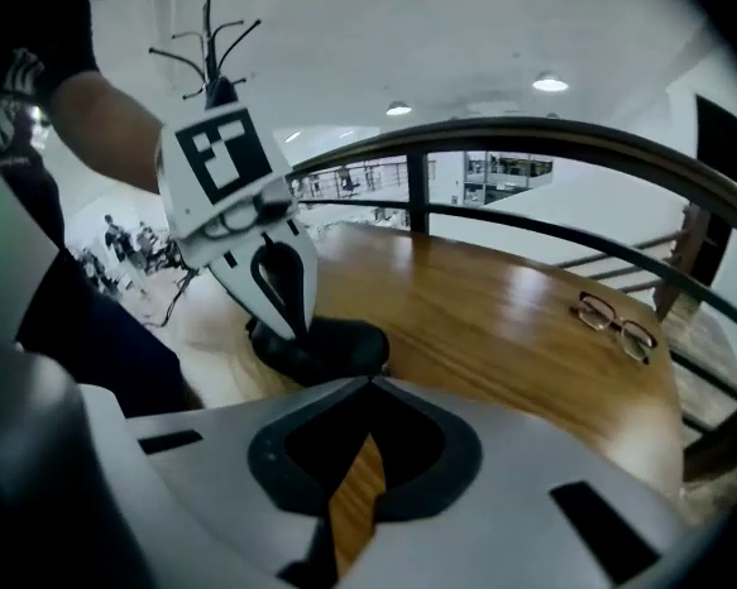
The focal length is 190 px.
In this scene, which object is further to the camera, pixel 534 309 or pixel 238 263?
pixel 534 309

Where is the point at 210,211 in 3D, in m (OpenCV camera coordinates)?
(-0.100, -0.051, 0.093)

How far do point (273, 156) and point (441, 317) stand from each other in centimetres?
25.4

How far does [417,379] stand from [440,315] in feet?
0.332

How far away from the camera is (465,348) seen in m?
0.203

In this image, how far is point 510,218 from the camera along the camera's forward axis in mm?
386

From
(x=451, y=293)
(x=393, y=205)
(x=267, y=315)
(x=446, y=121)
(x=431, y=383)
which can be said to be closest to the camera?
(x=267, y=315)

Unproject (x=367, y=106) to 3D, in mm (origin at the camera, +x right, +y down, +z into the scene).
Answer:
(-44, -4924, 3719)

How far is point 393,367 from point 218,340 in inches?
11.00

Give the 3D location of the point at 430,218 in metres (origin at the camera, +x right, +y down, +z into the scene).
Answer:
(0.221, -0.272, 0.630)

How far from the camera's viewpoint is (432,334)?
0.748 ft

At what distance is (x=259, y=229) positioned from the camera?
13.8 centimetres

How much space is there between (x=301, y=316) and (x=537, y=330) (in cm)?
28.3

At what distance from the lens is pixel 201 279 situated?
49.6 cm

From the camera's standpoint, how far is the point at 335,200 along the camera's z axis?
2.953 ft

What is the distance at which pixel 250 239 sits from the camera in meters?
0.136

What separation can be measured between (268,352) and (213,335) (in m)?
0.200

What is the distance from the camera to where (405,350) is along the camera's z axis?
0.215 meters

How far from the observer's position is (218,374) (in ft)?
0.683

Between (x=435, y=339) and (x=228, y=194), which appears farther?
(x=435, y=339)

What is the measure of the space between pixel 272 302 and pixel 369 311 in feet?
0.500

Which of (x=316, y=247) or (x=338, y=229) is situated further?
(x=338, y=229)

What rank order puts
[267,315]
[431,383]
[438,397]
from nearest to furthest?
[438,397] → [267,315] → [431,383]
